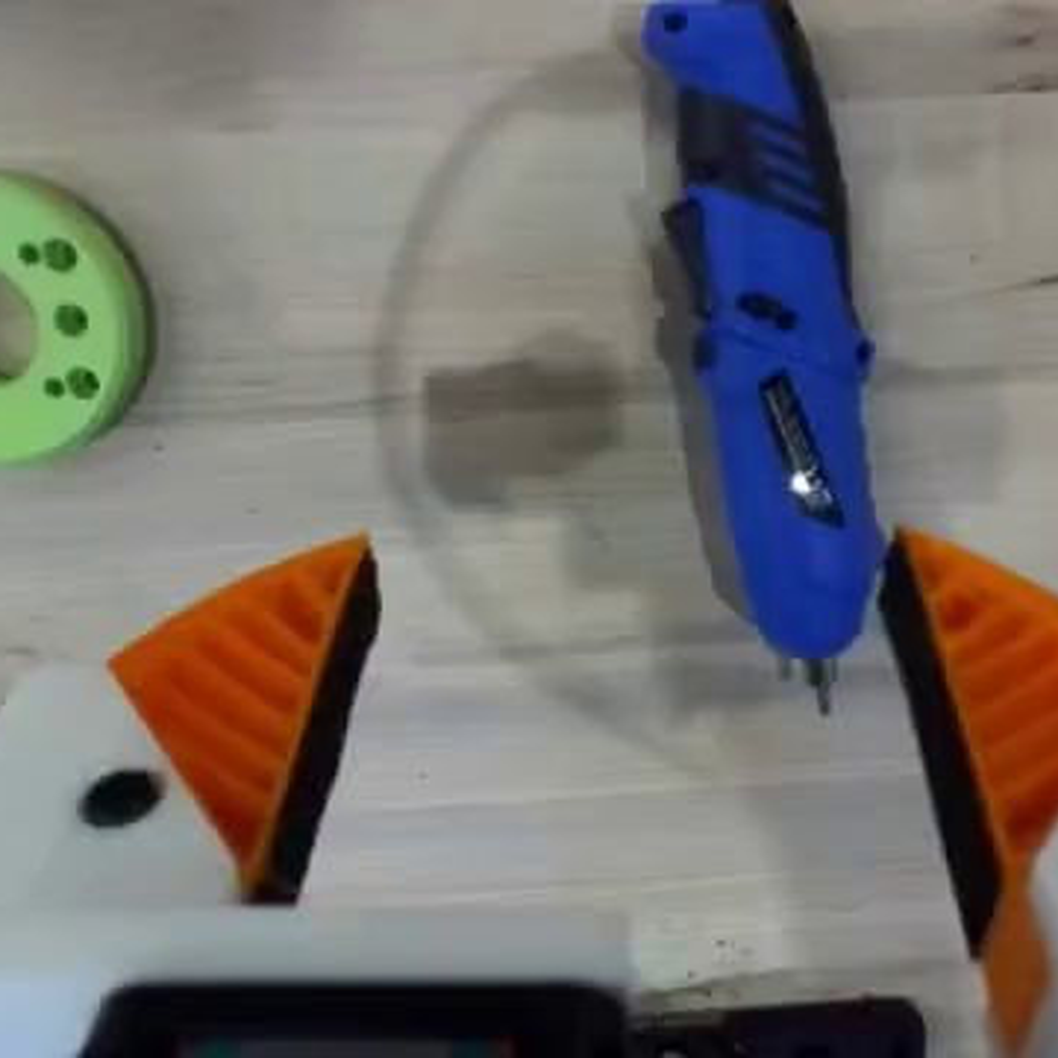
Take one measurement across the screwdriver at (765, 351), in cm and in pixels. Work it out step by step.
True span ≈ 5.3 cm
Edge pixels: (694, 360), (869, 340)
Span in pixels = √((869 − 694)² + (360 − 340)²) = 176 px
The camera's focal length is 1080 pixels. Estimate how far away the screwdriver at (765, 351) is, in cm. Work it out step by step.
Distance from the camera = focal length × true span ÷ span in pixels = 1080 × 5.3 ÷ 176 = 32.5 cm
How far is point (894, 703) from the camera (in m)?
0.39
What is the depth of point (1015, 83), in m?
0.34
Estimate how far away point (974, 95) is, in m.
0.34
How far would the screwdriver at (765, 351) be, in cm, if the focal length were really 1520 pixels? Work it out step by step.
Distance from the camera = focal length × true span ÷ span in pixels = 1520 × 5.3 ÷ 176 = 45.8 cm
